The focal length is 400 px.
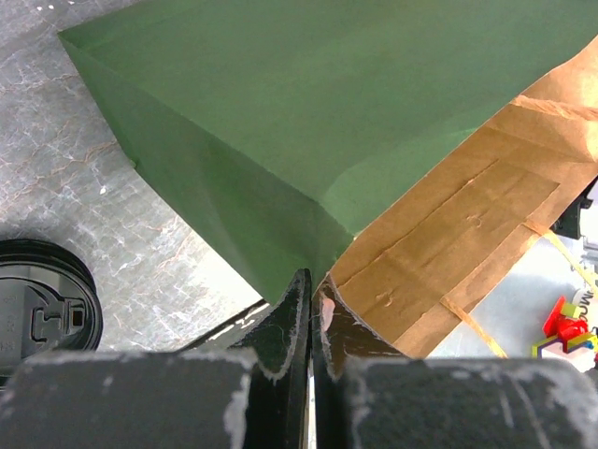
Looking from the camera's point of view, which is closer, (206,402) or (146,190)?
(206,402)

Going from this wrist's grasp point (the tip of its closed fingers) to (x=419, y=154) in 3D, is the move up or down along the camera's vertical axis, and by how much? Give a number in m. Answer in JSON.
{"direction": "up", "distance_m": 0.041}

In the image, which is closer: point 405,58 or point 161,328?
point 405,58

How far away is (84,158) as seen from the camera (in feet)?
1.037

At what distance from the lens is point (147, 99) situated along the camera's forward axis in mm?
191

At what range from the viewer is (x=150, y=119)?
0.206m

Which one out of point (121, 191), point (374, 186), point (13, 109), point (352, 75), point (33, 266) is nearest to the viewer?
point (374, 186)

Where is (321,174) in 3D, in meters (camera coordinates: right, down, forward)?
(0.007, -0.015, 0.124)

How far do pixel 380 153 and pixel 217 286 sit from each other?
29.7 cm

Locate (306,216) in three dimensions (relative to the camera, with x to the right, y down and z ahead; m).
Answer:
(0.003, -0.002, 0.125)

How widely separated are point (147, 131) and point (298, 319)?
0.171 m

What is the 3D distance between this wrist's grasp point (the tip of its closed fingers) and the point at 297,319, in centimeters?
5.5

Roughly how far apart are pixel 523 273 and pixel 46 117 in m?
0.720

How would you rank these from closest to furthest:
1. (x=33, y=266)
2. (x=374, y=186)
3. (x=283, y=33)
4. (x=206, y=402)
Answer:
(x=206, y=402) → (x=374, y=186) → (x=283, y=33) → (x=33, y=266)

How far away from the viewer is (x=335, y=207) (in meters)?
0.115

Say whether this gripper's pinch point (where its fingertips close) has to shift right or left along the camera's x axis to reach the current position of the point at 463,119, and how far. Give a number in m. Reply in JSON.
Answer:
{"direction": "right", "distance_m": 0.050}

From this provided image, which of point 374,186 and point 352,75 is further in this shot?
point 352,75

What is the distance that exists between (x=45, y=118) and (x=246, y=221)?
0.219m

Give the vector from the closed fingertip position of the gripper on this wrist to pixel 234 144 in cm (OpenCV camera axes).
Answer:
(-2.7, -4.7, -0.6)

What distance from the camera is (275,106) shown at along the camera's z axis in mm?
153

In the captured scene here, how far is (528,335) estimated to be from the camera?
2.431 feet

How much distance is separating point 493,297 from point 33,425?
2.354 feet

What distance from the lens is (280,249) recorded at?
0.511 feet

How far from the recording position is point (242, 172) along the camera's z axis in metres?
0.147

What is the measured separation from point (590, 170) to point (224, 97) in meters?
0.253

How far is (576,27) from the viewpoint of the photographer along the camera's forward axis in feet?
0.504

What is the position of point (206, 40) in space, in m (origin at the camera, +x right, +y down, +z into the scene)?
(-0.047, -0.095, 0.210)
